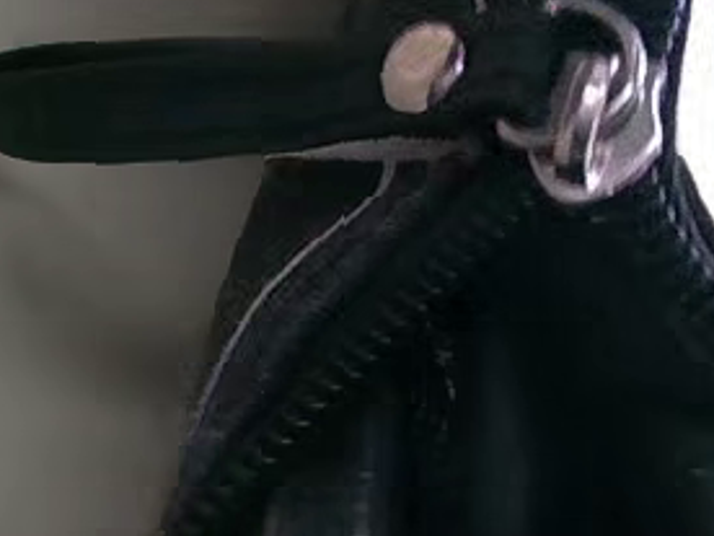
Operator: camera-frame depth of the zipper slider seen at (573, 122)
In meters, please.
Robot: 0.066
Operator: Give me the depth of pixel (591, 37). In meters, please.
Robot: 0.067
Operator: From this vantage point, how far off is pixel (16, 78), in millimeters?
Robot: 95
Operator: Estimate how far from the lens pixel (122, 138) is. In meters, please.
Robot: 0.090
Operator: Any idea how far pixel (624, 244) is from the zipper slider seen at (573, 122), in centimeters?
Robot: 0.9
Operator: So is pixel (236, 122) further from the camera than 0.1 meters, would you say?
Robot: No.
